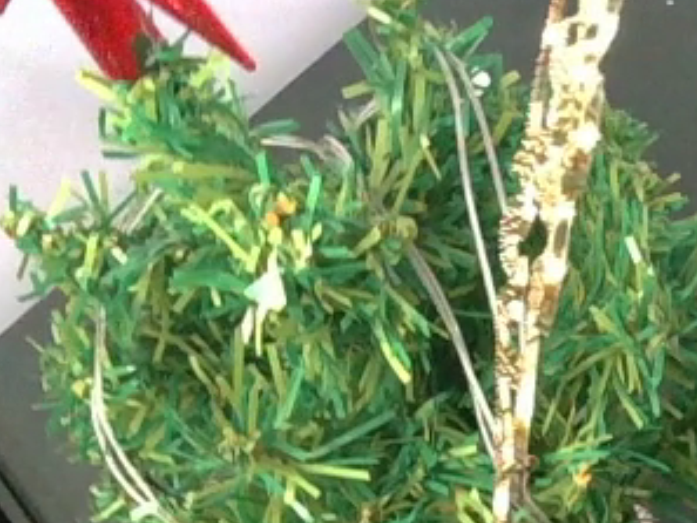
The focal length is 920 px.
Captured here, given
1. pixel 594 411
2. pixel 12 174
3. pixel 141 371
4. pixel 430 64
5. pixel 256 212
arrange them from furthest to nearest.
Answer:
pixel 12 174, pixel 141 371, pixel 430 64, pixel 594 411, pixel 256 212

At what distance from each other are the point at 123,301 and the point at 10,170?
0.522 meters

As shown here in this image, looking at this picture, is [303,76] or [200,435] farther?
[303,76]

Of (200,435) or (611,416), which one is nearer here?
(611,416)

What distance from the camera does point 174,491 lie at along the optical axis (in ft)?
0.700

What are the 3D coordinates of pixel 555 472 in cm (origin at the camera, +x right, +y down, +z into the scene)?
(4.2, 4.3, 18.0)

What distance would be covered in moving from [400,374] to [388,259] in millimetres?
21

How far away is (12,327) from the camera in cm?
67.1

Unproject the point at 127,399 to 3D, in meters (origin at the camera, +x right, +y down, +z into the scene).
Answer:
(-0.050, 0.032, 0.217)

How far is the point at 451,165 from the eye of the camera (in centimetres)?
19.8

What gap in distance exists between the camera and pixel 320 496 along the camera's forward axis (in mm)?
183

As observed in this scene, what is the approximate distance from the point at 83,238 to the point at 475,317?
0.298 feet

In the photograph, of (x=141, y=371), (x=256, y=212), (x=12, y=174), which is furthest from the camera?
(x=12, y=174)

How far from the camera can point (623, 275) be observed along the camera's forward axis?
0.186 m

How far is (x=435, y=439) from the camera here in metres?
0.186

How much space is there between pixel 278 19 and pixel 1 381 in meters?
0.353

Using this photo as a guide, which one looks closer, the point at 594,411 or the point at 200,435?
the point at 594,411

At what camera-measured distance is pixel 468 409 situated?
0.616 ft

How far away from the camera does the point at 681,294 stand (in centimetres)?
21.5

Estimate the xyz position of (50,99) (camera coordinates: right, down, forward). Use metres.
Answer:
(-0.207, -0.111, 0.694)

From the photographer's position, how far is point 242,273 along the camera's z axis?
0.173 metres

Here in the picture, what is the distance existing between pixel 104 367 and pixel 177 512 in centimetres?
3.8

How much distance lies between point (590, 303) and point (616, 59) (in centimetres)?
45.1
